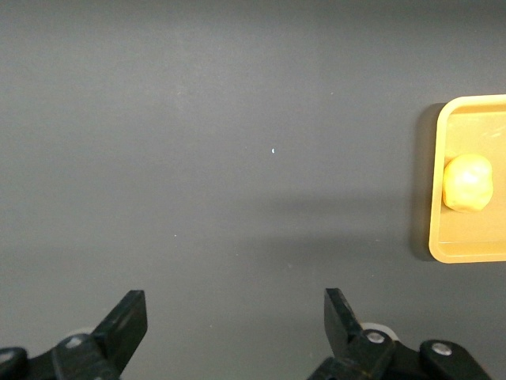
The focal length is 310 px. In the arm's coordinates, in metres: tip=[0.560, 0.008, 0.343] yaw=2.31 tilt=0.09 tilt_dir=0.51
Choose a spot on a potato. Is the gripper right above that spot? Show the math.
Potato: pixel (469, 184)
Spot straight below the gripper: (253, 194)
Gap right in the image ≈ 0.318 m
Gap up in the image ≈ 0.020 m
Image right, in the arm's axes = (cos(yaw), sin(yaw)) = (cos(2.31), sin(2.31)) = (-0.674, 0.739)
Image up, in the arm's axes = (-sin(yaw), cos(yaw)) = (-0.739, -0.674)
Move = gap right * image right + gap up * image up = 0.318 * (-0.674, 0.739) + 0.020 * (-0.739, -0.674) = (-0.229, 0.222) m
New position = tip + move = (0.560, 0.008) + (-0.229, 0.222) = (0.331, 0.230) m
Distance to move = sqrt((-0.229)^2 + 0.222^2) = 0.319 m
Lined up (within 0.02 m)? 0.319 >= 0.02, so no
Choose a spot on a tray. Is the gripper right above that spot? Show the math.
Tray: pixel (436, 238)
Spot straight below the gripper: (253, 194)
Gap right in the image ≈ 0.296 m
Gap up in the image ≈ -0.073 m
Image right, in the arm's axes = (cos(yaw), sin(yaw)) = (cos(2.31), sin(2.31)) = (-0.674, 0.739)
Image up, in the arm's axes = (-sin(yaw), cos(yaw)) = (-0.739, -0.674)
Move = gap right * image right + gap up * image up = 0.296 * (-0.674, 0.739) + (-0.073) * (-0.739, -0.674) = (-0.146, 0.268) m
New position = tip + move = (0.560, 0.008) + (-0.146, 0.268) = (0.414, 0.276) m
Distance to move = sqrt((-0.146)^2 + 0.268^2) = 0.305 m
Lined up (within 0.02 m)? 0.305 >= 0.02, so no
